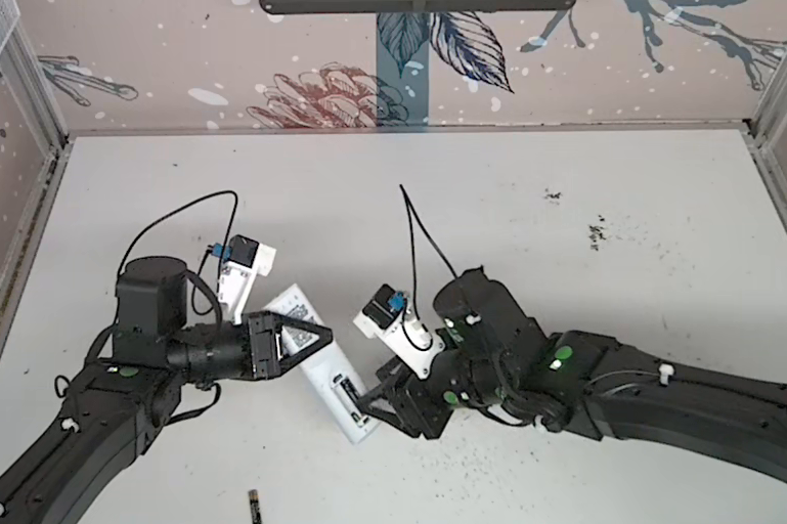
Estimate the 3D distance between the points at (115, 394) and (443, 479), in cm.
42.8
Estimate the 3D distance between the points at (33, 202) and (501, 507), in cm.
88.3
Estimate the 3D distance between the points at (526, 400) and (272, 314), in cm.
26.9
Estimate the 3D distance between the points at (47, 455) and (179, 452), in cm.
40.0
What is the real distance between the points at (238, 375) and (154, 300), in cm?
13.2
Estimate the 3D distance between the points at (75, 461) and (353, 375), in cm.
33.5
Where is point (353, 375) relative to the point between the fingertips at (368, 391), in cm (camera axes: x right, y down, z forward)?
-1.7, -2.0, -0.7
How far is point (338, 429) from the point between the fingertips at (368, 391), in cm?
5.2
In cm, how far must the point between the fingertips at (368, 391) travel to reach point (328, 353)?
6.5
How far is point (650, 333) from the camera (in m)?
0.992
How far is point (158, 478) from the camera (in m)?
0.895
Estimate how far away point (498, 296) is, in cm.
65.2
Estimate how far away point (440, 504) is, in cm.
85.9
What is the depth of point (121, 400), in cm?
60.9
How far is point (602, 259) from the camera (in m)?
1.079
